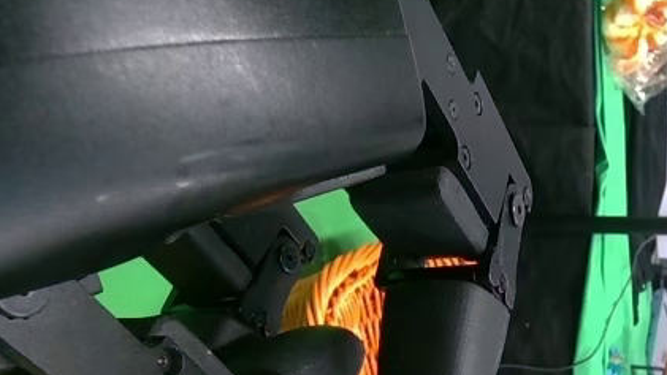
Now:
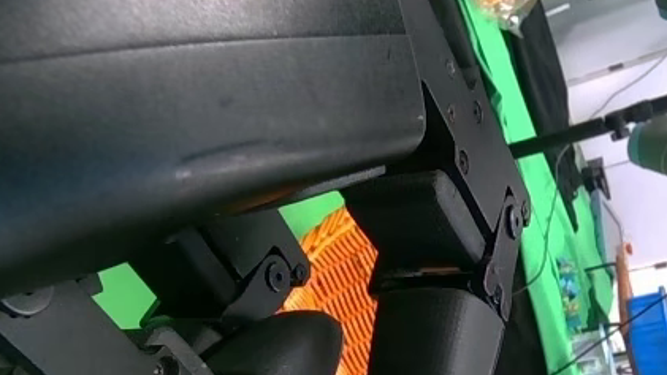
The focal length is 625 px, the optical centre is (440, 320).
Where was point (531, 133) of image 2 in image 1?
[623, 212]
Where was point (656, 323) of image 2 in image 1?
out of view
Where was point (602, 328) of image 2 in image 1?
out of view
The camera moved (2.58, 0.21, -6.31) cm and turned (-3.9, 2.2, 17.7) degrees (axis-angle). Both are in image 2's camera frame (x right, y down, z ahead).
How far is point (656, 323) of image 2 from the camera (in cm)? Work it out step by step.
In image 1: out of view, so can't triangulate
Depth ≈ 116.5 cm
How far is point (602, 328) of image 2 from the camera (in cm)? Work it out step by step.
In image 1: out of view, so can't triangulate
Depth ≈ 114.1 cm
